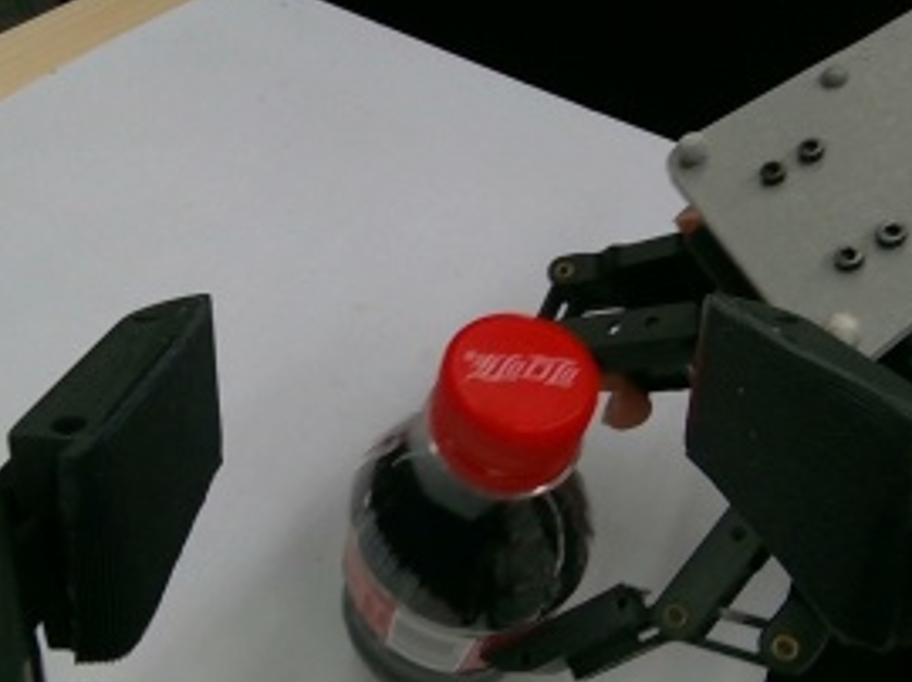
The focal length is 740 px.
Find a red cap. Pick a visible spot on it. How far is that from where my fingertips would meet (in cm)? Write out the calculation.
Where the fingertips would meet: pixel (474, 351), depth ≈ 11.2 cm
Red cap: pixel (518, 400), depth ≈ 13.8 cm
Forward = object depth − fingertip depth = 13.8 − 11.2 = 2.6 cm
Right of the fingertips ≈ 1.1 cm
Down from the fingertips ≈ 1.0 cm
Distance = √(forward² + right² + down²) = √(2.6² + 1.1² + 1.0²) = 3.0 cm
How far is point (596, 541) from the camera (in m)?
0.308
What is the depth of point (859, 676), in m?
0.278
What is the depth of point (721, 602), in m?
0.164
